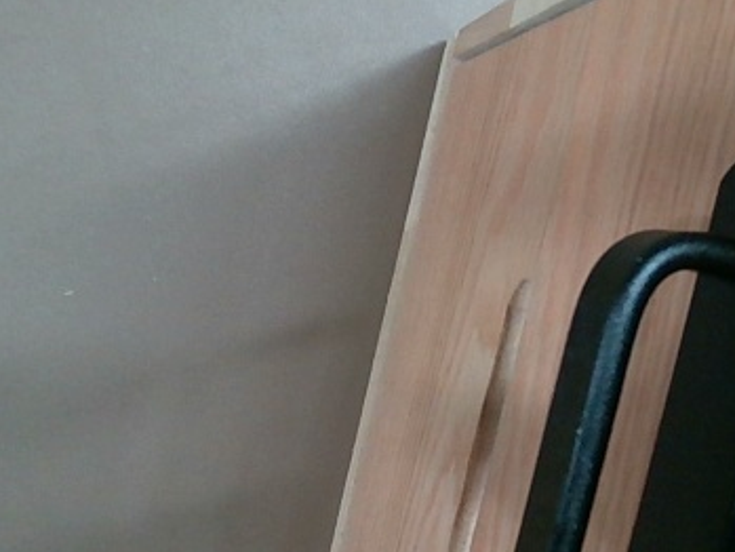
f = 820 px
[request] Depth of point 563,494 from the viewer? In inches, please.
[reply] 5.6
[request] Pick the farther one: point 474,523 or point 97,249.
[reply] point 97,249
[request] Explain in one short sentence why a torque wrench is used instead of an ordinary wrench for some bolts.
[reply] A torque wrench lets you tighten a bolt to a specified torque, so it is neither too loose nor too tight.
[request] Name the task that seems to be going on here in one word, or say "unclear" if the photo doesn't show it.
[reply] unclear
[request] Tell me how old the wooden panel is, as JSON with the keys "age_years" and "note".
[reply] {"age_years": null, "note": "can't tell the panel's age from a photo"}
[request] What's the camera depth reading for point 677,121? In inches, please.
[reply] 7.6
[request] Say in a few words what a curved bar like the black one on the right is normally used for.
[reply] gripping, to pull or lift something
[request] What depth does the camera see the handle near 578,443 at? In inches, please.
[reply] 5.5
